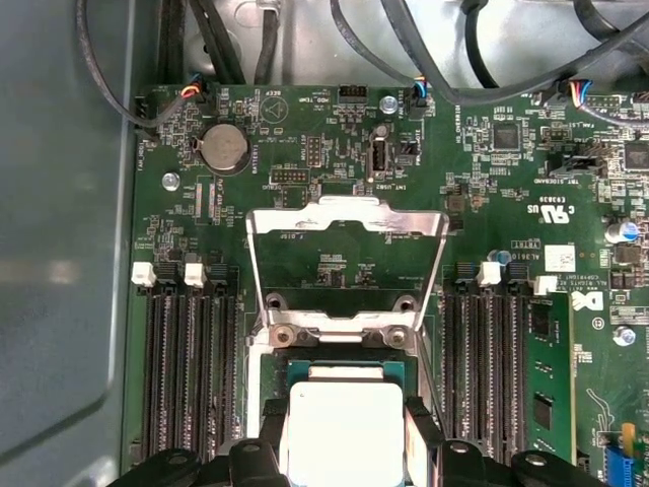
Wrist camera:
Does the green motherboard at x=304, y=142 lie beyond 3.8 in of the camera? Yes
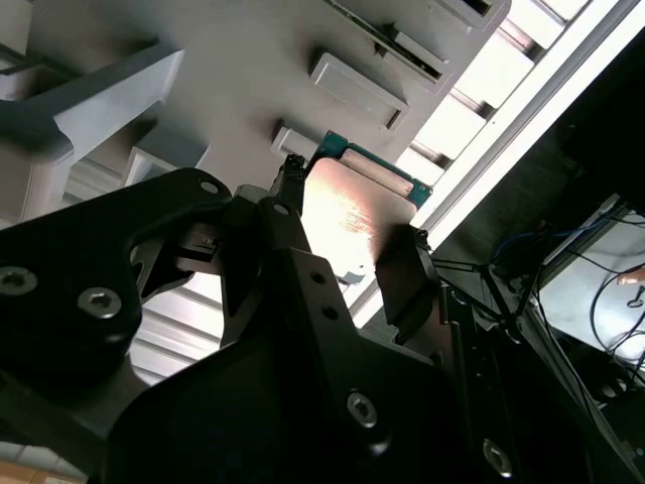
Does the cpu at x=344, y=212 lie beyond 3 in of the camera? Yes
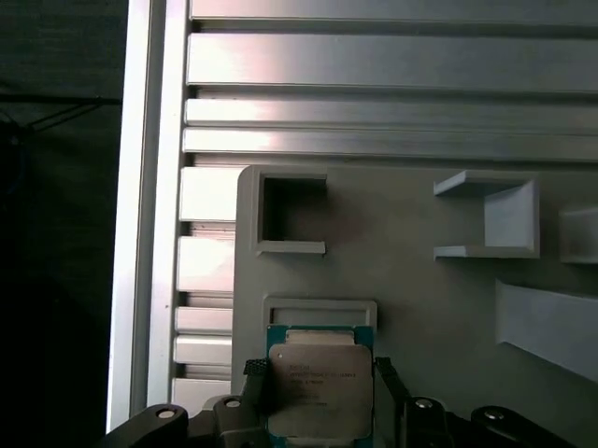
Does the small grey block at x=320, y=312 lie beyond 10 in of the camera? No
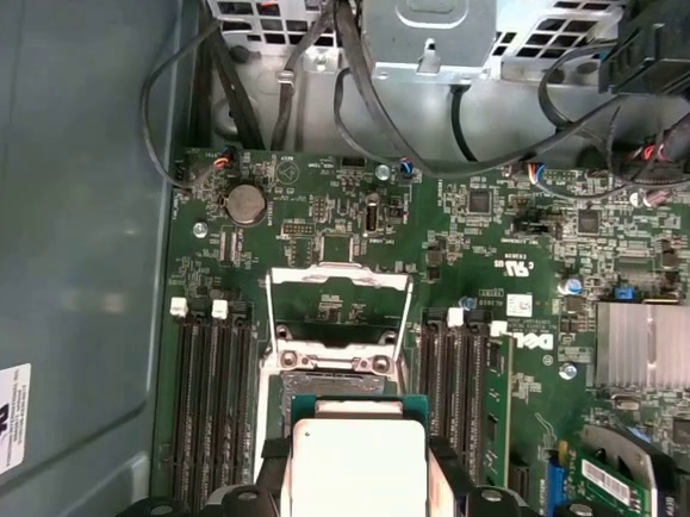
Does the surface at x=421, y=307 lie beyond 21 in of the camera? No
